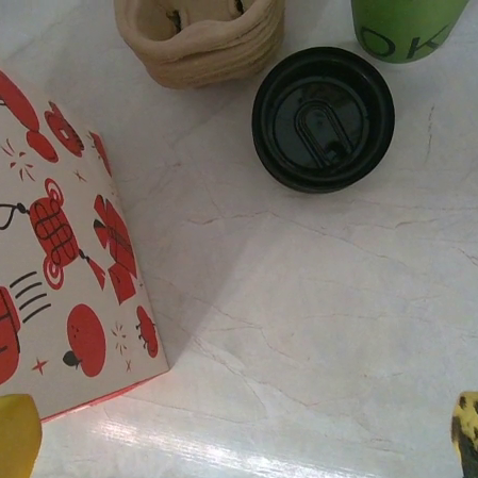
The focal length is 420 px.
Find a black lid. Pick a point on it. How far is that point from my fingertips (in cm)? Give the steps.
Where the fingertips would meet: at (244, 414), depth: about 9.3 cm
Black lid: at (324, 105), depth: about 28.3 cm
Forward = object depth - fingertip depth = 28.3 - 9.3 = 19.0 cm
Right of the fingertips: about 5.7 cm
Down from the fingertips: about -13.8 cm
Total distance = sqrt(forward^2 + right^2 + down^2) = sqrt(19.0^2 + 5.7^2 + (-13.8)^2) = 24.2 cm
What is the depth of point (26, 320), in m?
0.173
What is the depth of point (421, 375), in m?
0.276
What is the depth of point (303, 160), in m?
0.285
